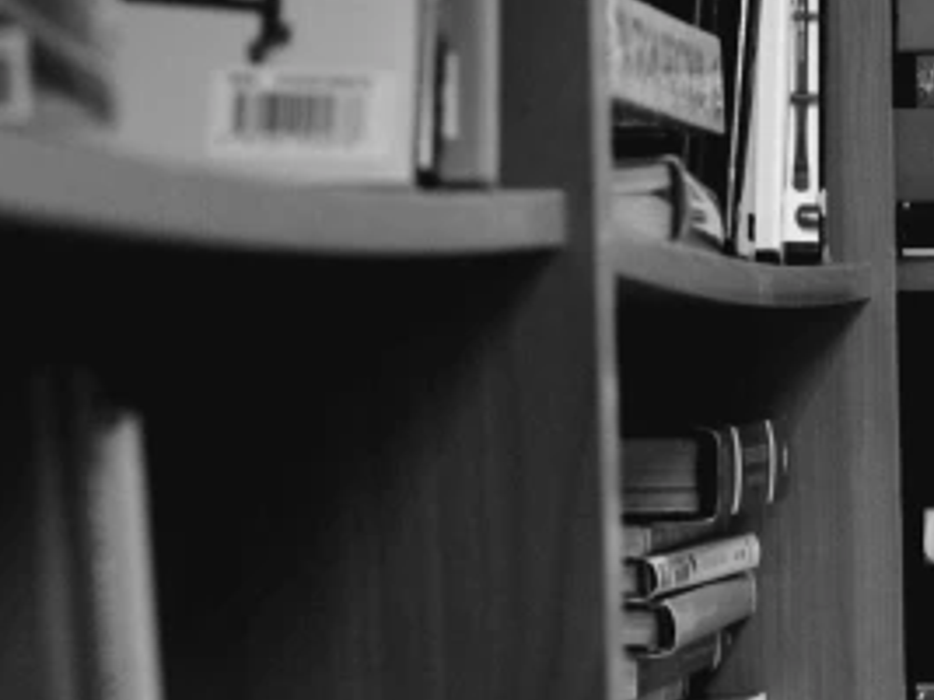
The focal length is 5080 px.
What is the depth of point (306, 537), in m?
1.594
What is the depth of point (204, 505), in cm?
159.5
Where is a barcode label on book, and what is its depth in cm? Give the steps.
Location: (302, 113)
Edges: (215, 110), (390, 113)
Span in the image = sqrt((390 - 215)^2 + (113 - 110)^2) = 175 px
Real span ≈ 5.2 cm
Depth = focal length * real span / span in the image = 5080 * 5.2 / 175 = 150.9 cm
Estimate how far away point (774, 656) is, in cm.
222.4
